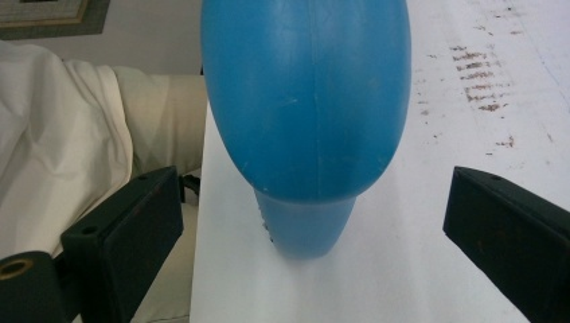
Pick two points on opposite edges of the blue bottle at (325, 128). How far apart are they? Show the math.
Real size ≈ 4.4 cm
Edge pixels: (218, 128), (402, 128)
Apparent size = 402 - 218 = 184 px
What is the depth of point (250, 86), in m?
0.062
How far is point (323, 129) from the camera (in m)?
0.062
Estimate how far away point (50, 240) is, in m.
0.277
